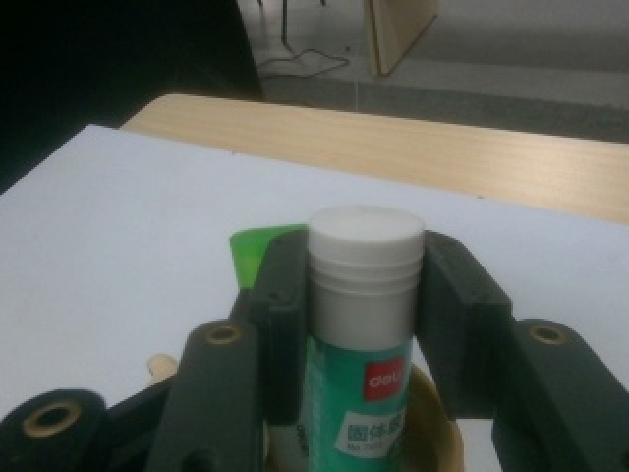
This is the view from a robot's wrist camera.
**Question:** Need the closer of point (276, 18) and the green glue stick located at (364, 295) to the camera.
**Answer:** The green glue stick located at (364, 295), I think.

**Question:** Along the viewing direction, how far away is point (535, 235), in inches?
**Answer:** I'd estimate 9.3 inches.

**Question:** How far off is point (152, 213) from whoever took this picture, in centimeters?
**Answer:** 32.7 centimeters.

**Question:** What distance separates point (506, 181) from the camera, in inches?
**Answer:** The camera is 11.6 inches from point (506, 181).

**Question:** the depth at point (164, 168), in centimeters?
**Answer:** Depth: 36.4 centimeters.

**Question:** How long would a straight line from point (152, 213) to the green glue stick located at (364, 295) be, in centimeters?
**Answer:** 28.0 centimeters

